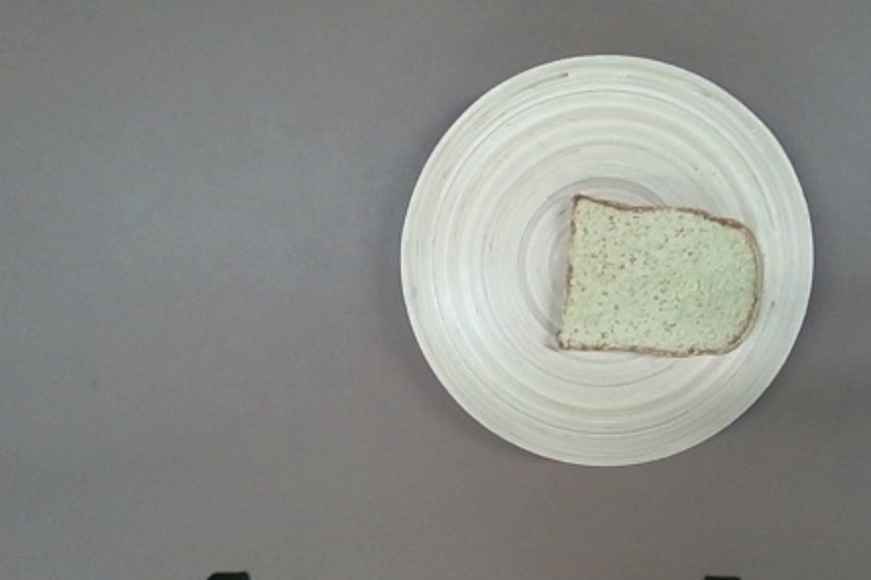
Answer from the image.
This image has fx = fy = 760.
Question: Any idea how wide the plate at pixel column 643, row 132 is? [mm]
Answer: 300 mm

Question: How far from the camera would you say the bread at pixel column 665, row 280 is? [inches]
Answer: 22.3 in

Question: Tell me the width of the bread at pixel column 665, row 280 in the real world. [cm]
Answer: 14.1 cm

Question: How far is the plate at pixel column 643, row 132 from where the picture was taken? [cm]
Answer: 56.3 cm

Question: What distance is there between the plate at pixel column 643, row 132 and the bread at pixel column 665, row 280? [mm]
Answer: 110 mm

